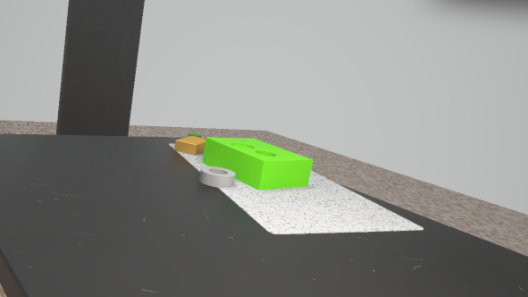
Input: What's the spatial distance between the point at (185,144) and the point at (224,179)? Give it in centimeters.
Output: 23.0
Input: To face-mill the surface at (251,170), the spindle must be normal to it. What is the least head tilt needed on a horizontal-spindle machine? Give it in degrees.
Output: 0
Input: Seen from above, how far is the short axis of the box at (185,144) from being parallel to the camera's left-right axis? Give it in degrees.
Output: 12
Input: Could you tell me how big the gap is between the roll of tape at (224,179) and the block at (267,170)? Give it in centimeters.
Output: 2.0
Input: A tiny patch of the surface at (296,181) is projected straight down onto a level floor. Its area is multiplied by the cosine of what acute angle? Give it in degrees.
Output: 90
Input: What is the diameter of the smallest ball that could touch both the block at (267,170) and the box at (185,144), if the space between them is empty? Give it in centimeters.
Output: 5.5
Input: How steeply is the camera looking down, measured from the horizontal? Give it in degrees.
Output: 10
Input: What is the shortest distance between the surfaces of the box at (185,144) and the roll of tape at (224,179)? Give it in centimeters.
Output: 15.6
